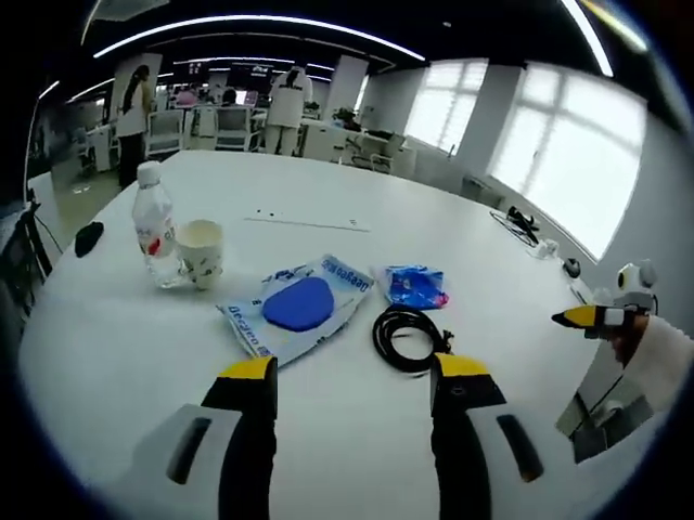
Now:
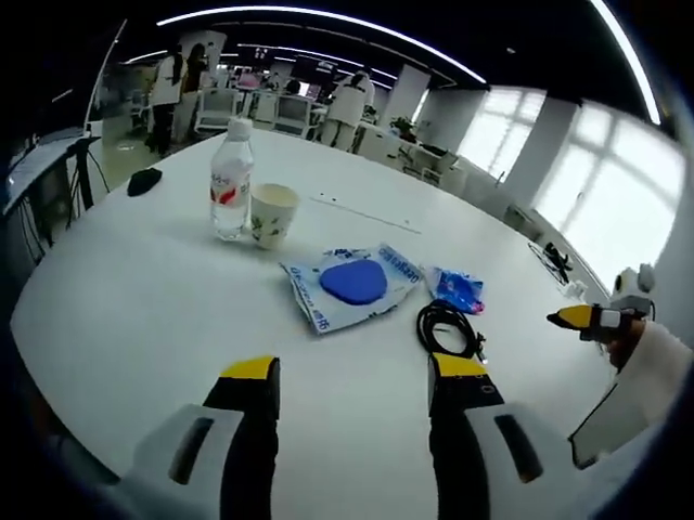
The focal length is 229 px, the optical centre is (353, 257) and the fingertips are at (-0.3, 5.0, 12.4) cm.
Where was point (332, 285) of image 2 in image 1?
[275, 315]
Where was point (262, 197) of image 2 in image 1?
[187, 240]
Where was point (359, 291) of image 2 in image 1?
[305, 315]
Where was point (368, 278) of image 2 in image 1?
[313, 298]
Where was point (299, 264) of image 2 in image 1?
[238, 301]
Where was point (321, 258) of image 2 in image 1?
[261, 287]
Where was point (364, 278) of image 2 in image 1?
[309, 299]
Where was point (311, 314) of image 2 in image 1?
[256, 353]
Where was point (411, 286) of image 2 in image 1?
[361, 296]
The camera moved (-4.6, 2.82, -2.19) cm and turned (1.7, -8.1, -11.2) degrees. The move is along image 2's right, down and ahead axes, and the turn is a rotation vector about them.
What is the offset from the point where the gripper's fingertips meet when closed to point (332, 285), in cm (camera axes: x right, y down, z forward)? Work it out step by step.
Same point in image 1: (275, 315)
Lens distortion: too large to triangulate
Depth ~ 30.7 cm
Right of the camera = (x - centre x) * depth / focal length = (332 - 353) * 30.7 / 229 = -2.8 cm
Down from the camera = (y - centre y) * depth / focal length = (285 - 257) * 30.7 / 229 = 3.8 cm
From the fingertips = (right, down, depth) - fingertips = (-2.8, 3.8, 30.7) - (-0.3, 5.0, 12.4) = (-2.5, -1.2, 18.3) cm
Between the fingers? no
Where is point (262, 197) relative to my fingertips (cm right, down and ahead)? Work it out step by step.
Same point in image 1: (187, 240)
Lens distortion: too large to triangulate
Depth ~ 30.0 cm
Right of the camera ~ -12.9 cm
Down from the camera ~ -8.5 cm
From the fingertips = (right, down, depth) - fingertips = (-12.9, -8.5, 30.0) - (-0.3, 5.0, 12.4) = (-12.6, -13.5, 17.6) cm
Between the fingers? no
